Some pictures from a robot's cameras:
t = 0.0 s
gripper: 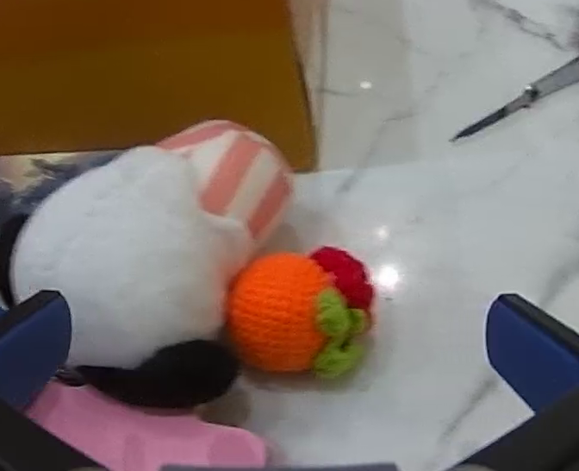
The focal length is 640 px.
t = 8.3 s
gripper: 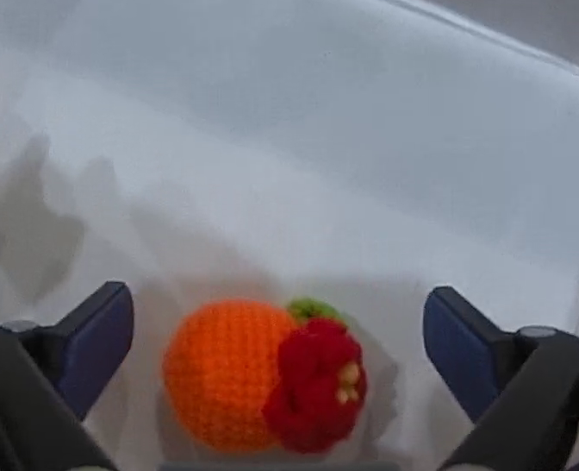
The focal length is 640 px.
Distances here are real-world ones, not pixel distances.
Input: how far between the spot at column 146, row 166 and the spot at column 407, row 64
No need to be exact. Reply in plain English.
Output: It's about 94 mm.
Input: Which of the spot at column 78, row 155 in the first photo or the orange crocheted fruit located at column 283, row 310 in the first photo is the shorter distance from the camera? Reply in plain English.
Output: The orange crocheted fruit located at column 283, row 310 in the first photo is the nearer one.
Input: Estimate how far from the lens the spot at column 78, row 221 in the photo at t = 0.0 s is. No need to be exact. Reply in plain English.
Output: That's 211 mm.
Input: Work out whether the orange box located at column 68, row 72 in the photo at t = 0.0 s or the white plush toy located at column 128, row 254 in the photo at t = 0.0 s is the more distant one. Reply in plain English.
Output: The orange box, by depth.
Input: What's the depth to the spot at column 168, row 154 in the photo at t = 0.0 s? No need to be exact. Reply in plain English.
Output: That's 223 mm.
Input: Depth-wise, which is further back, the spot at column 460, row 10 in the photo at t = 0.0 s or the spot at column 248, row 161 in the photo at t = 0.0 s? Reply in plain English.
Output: My answer is the spot at column 460, row 10 in the photo at t = 0.0 s.
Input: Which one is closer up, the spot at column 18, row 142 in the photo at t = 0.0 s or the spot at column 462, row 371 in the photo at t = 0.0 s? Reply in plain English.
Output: The spot at column 462, row 371 in the photo at t = 0.0 s is closer.
